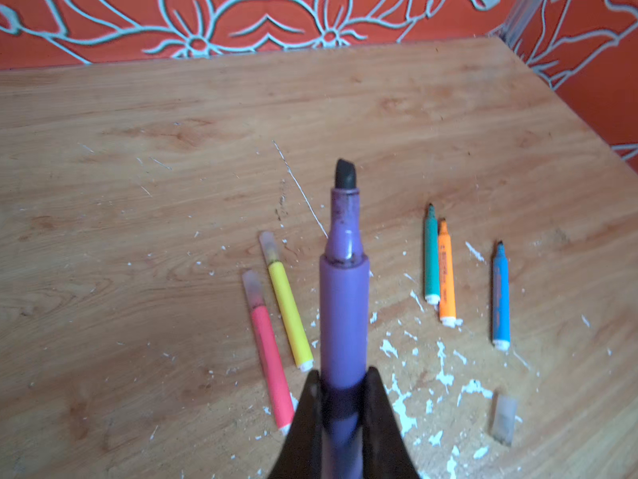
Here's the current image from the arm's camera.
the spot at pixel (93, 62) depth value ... 42.4 cm
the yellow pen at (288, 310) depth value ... 26.0 cm
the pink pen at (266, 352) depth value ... 24.3 cm
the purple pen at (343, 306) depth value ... 7.6 cm
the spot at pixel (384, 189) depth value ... 34.9 cm
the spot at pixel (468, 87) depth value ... 47.0 cm
